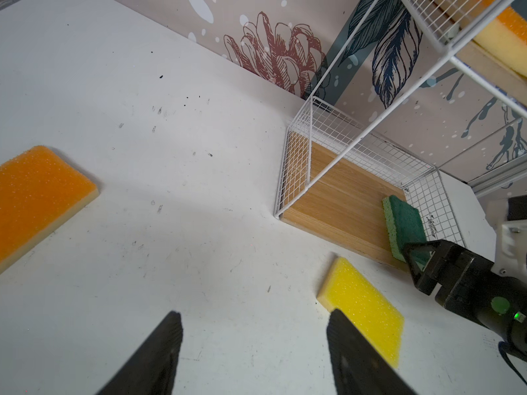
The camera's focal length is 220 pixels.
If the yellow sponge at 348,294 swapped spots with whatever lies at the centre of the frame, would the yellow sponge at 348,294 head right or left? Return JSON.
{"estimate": "left"}
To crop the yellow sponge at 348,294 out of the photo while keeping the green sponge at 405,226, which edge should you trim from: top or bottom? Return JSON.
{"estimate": "bottom"}
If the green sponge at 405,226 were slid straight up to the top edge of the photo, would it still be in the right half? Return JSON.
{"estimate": "yes"}
